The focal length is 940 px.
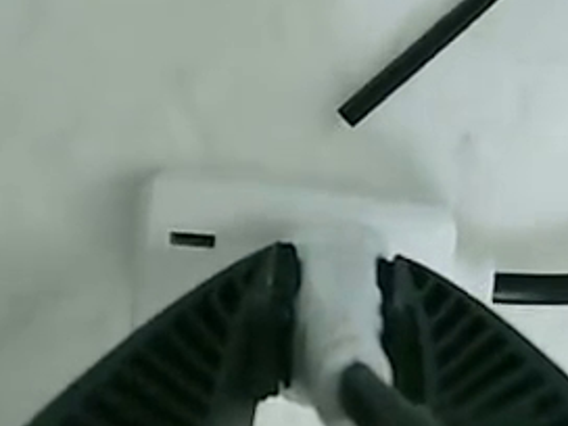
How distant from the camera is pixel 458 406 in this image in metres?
0.100

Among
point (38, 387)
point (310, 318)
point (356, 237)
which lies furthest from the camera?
point (38, 387)

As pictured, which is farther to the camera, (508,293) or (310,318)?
(508,293)

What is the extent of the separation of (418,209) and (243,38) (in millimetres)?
40

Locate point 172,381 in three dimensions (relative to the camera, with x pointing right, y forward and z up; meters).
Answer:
(-0.012, 0.107, -0.018)

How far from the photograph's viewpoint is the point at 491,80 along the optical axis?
153mm

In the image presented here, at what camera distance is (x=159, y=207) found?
0.513 ft

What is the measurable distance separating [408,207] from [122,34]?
0.180 ft

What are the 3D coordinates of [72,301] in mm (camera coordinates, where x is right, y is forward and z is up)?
(-35, 164, -15)

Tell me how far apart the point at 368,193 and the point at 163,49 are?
0.041 meters

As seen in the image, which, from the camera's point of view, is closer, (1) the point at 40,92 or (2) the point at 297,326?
(2) the point at 297,326

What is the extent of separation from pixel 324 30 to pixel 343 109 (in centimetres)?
1.4

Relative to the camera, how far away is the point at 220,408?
0.105 m

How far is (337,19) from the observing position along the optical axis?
0.504 ft

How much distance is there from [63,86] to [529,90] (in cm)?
7.7

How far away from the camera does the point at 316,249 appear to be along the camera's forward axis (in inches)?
5.46

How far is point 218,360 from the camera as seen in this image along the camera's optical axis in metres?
0.112

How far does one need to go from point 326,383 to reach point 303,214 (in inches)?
1.75

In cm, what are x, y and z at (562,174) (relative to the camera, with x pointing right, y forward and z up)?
(4.7, 15.4, 0.6)

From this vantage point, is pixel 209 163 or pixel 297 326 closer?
pixel 297 326

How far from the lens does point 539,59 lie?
15.2 cm

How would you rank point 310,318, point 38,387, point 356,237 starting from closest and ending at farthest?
point 310,318, point 356,237, point 38,387

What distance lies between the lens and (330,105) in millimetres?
156
